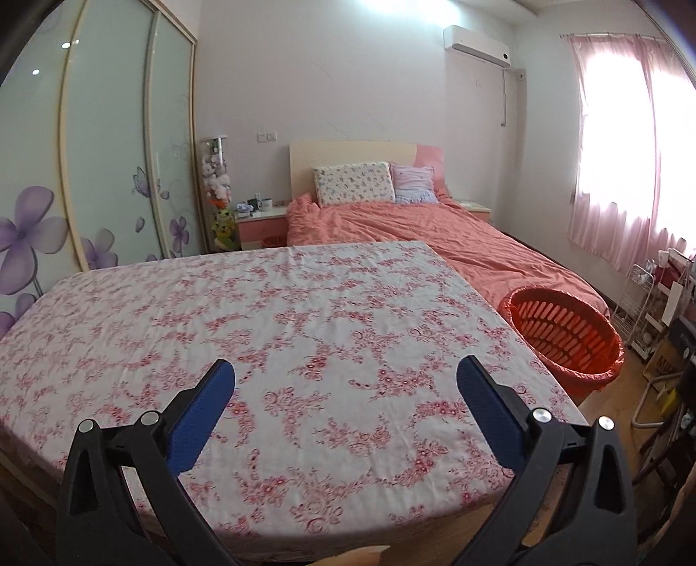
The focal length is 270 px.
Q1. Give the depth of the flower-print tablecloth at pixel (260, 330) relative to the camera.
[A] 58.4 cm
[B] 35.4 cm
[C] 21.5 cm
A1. [B]

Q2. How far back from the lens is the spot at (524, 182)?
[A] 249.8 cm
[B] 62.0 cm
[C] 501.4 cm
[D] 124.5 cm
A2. [A]

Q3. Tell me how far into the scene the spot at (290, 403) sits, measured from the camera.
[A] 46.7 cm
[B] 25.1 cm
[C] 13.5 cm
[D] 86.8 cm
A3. [B]

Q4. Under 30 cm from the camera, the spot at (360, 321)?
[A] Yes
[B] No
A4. [B]

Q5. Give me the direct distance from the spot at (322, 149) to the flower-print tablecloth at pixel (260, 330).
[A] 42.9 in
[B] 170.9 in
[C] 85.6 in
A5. [C]

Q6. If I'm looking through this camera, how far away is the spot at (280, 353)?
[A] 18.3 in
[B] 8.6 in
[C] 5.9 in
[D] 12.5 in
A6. [D]

